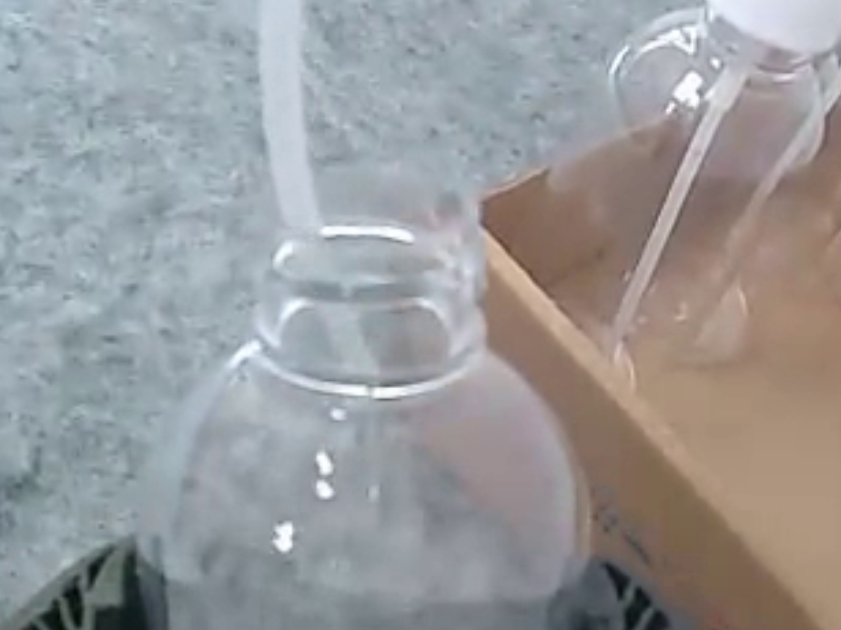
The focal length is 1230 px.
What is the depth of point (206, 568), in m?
0.122
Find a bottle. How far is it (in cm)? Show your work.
Location: (307, 623)
Endpoints: (148, 584), (569, 584)
Apparent span = 569 - 148 = 421 px
Actual span ≈ 4.2 cm
Depth = focal length · actual span / apparent span = 1230 · 4.2 / 421 = 12.3 cm
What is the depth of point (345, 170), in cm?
32.3
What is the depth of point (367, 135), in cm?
33.4
